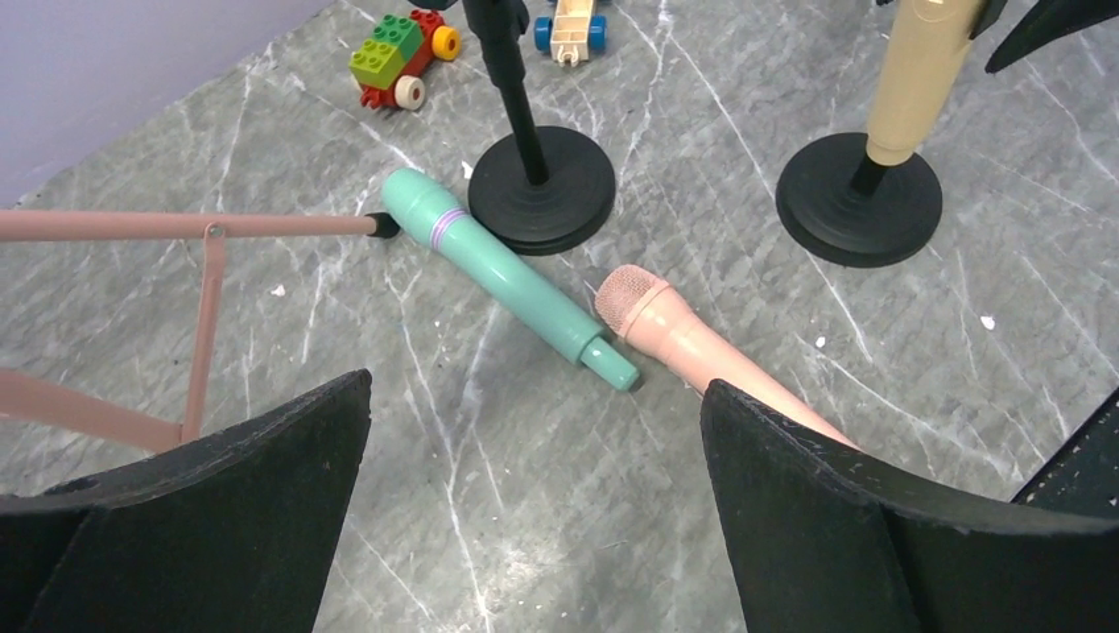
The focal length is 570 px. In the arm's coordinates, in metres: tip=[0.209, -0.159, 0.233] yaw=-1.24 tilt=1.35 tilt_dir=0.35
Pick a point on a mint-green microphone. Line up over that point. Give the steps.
Mint-green microphone: at (508, 277)
Where the gripper would land: (590, 511)
Gap right in the image ≈ -0.050 m
Gap up in the image ≈ 0.147 m
Image right, in the arm's axes = (cos(yaw), sin(yaw)) = (cos(-1.24), sin(-1.24)) = (0.325, -0.946)
Image up, in the arm's axes = (-sin(yaw), cos(yaw)) = (0.946, 0.325)
Move = gap right × image right + gap up × image up = -0.050 × (0.325, -0.946) + 0.147 × (0.946, 0.325) = (0.123, 0.095) m
Goal = tip + move = (0.209, -0.159) + (0.123, 0.095) = (0.332, -0.064) m
Length of the move = √(0.123² + 0.095²) = 0.155 m
Lined up before the move (within 0.02 m)? 0.155 ≥ 0.02, so no
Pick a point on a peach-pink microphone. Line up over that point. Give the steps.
Peach-pink microphone: at (686, 340)
Where the gripper would land: (590, 511)
Gap right in the image ≈ 0.063 m
Gap up in the image ≈ 0.094 m
Image right, in the arm's axes = (cos(yaw), sin(yaw)) = (cos(-1.24), sin(-1.24)) = (0.325, -0.946)
Image up, in the arm's axes = (-sin(yaw), cos(yaw)) = (0.946, 0.325)
Move = gap right × image right + gap up × image up = 0.063 × (0.325, -0.946) + 0.094 × (0.946, 0.325) = (0.109, -0.029) m
Goal = tip + move = (0.209, -0.159) + (0.109, -0.029) = (0.318, -0.188) m
Length of the move = √(0.109² + (-0.029)²) = 0.113 m
Lined up before the move (within 0.02 m)? 0.113 ≥ 0.02, so no
